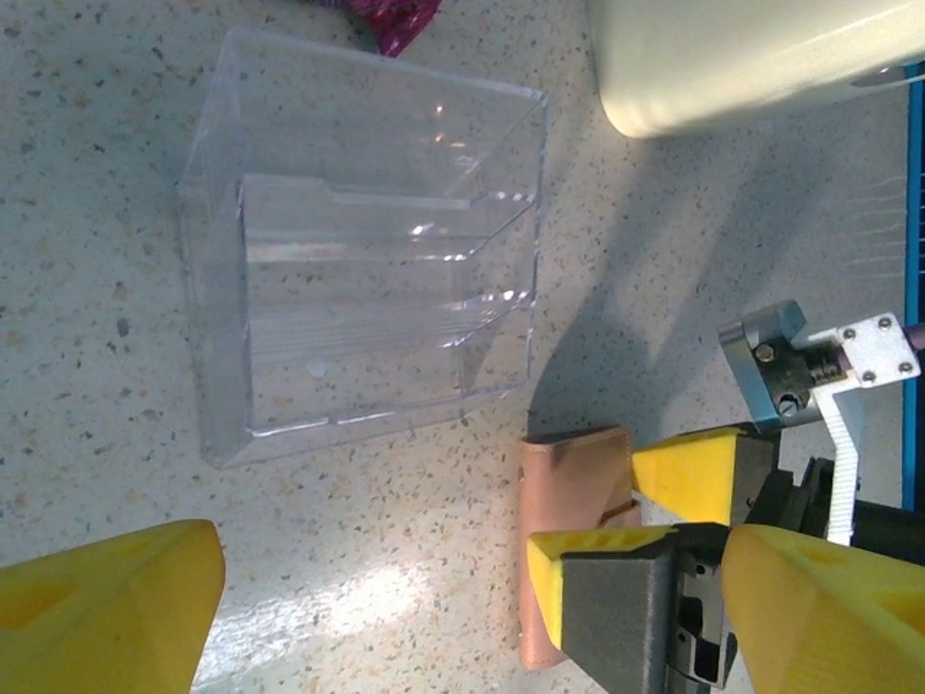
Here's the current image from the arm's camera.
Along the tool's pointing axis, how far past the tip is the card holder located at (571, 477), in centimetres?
About 13.9 cm
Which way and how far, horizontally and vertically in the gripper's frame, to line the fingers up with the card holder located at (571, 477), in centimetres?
Right by 4.7 cm; down by 10.1 cm
